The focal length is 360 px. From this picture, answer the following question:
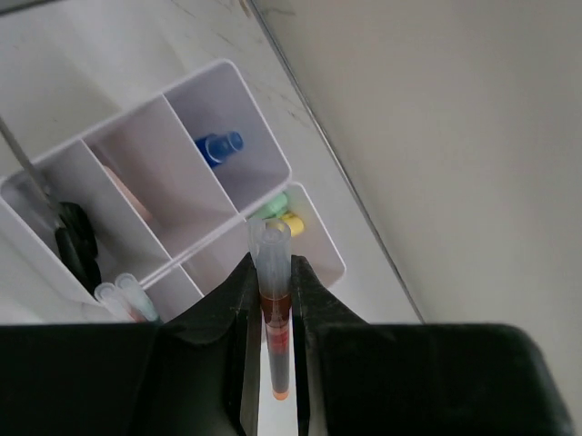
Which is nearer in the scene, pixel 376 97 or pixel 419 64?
pixel 419 64

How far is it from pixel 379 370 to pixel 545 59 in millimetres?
453

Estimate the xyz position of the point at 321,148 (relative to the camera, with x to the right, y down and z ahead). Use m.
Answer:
(0.041, -0.110, 0.526)

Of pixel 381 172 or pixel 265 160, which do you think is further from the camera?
pixel 381 172

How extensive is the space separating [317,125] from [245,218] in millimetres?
314

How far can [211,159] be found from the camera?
249 millimetres

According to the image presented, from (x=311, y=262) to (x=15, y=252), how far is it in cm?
22.4

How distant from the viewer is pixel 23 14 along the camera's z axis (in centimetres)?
26.9

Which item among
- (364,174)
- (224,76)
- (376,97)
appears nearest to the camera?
(224,76)

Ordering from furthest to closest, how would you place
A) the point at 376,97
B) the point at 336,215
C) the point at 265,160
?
the point at 336,215 > the point at 376,97 > the point at 265,160

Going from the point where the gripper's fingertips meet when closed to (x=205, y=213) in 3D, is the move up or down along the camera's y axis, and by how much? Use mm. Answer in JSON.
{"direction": "up", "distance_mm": 23}

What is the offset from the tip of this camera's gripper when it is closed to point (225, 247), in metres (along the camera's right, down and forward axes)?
(-0.050, 0.004, 0.140)

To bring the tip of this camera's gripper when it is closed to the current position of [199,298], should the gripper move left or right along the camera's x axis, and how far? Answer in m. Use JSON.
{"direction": "left", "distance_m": 0.061}

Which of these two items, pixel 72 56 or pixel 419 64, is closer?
pixel 72 56

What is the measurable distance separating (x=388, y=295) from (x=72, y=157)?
52.6cm

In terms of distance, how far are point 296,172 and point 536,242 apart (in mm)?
351

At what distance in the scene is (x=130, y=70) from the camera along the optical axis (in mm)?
326

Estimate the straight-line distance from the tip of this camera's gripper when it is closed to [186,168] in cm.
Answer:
13.5

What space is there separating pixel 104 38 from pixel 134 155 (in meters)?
0.124

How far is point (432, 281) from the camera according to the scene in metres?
0.656

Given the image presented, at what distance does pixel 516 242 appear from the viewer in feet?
1.687

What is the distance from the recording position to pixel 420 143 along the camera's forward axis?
49.3cm

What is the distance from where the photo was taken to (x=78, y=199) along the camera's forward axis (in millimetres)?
255

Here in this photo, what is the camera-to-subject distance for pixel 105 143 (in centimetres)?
28.8

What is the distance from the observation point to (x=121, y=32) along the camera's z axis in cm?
32.4

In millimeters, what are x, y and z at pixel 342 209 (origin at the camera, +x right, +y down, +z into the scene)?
(74, -21, 545)

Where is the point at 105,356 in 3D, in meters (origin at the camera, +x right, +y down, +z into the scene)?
(-0.017, 0.012, 0.032)
